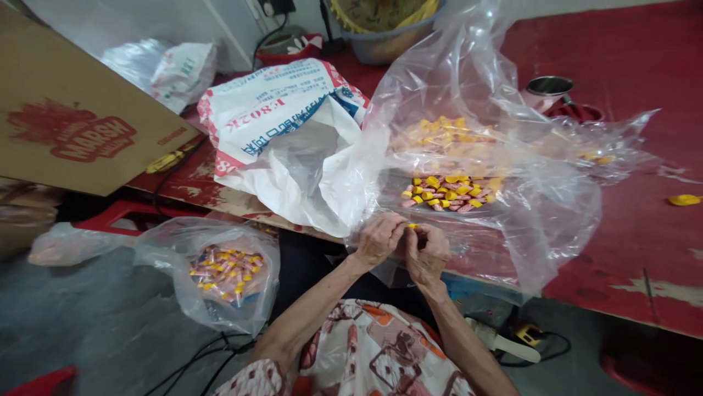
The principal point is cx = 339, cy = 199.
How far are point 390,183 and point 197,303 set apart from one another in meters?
0.58

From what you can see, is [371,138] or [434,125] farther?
[434,125]

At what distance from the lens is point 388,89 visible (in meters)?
0.34

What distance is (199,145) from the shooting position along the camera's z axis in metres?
0.68

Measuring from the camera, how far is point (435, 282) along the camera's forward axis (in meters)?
0.29

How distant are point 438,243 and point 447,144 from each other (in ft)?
1.06

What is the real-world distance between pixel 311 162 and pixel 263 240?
1.038 ft

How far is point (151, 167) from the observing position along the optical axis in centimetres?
63.6

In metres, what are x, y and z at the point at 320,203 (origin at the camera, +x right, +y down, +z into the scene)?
(-0.049, 0.012, 0.436)

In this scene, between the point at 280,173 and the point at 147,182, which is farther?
the point at 147,182

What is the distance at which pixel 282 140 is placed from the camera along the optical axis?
48.6 cm

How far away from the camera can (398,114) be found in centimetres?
44.2

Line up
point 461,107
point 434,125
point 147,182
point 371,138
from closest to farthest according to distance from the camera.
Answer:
point 461,107
point 371,138
point 434,125
point 147,182

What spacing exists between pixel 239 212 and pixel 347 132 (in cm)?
41.3

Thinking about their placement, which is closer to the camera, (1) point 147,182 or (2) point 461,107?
(2) point 461,107

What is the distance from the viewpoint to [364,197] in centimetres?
39.8

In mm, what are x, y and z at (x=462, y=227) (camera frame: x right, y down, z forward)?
(258, 77, 358)

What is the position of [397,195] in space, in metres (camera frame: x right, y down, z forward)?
(0.142, -0.013, 0.417)

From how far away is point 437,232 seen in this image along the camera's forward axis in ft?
1.00

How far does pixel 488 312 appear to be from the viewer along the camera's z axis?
761 mm

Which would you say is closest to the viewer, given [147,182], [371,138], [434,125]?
[371,138]

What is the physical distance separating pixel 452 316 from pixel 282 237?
43.4 centimetres

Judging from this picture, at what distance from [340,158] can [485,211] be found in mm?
327
